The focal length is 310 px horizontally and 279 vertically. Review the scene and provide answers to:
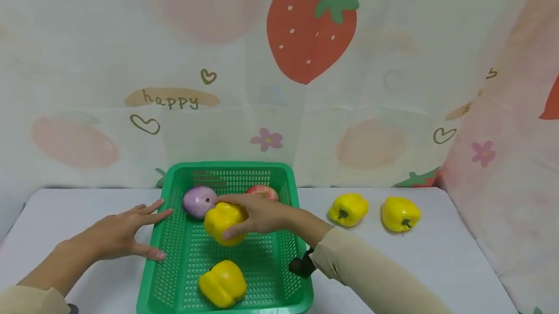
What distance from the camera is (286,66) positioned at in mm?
516

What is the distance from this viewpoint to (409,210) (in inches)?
26.57

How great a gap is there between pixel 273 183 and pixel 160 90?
325mm

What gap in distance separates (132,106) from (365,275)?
0.486m

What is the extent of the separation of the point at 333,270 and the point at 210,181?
39.4 cm

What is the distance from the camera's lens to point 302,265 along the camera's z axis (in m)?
0.455

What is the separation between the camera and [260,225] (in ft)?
1.540

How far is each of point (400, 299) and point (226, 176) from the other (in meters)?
0.467

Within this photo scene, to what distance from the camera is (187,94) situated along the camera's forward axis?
537mm

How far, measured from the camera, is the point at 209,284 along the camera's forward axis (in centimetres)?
52.1

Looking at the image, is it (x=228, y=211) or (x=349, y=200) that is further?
(x=349, y=200)

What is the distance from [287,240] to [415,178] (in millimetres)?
377

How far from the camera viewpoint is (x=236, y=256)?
2.087ft

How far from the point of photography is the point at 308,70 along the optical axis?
1.678 ft

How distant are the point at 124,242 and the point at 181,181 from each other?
22.4cm

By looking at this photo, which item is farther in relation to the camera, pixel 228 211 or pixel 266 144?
pixel 266 144

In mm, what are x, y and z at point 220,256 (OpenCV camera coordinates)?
(-124, 234, 647)

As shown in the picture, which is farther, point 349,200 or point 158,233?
point 349,200

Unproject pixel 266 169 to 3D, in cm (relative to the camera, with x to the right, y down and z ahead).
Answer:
(-3.0, 3.2, 70.3)

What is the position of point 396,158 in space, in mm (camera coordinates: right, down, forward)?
(274, 5, 714)

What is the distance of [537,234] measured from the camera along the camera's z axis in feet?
1.811
